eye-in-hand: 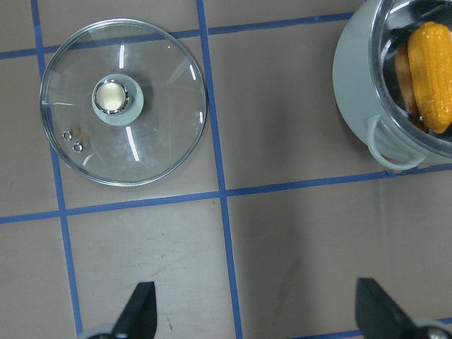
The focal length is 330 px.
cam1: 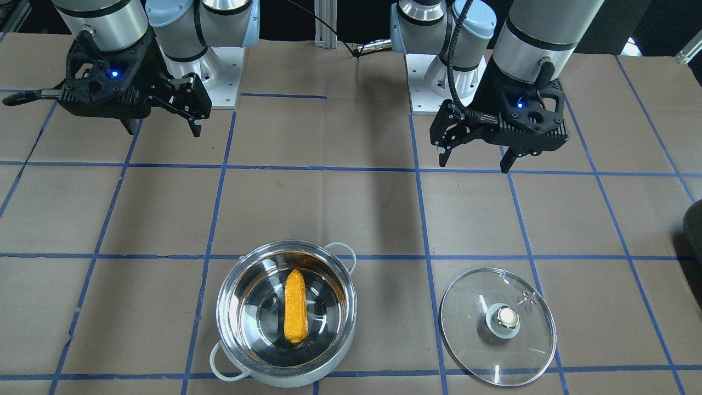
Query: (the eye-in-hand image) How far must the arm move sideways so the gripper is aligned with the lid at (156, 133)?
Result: 11.7 cm to the left
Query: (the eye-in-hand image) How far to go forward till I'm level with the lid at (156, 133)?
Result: 32.8 cm
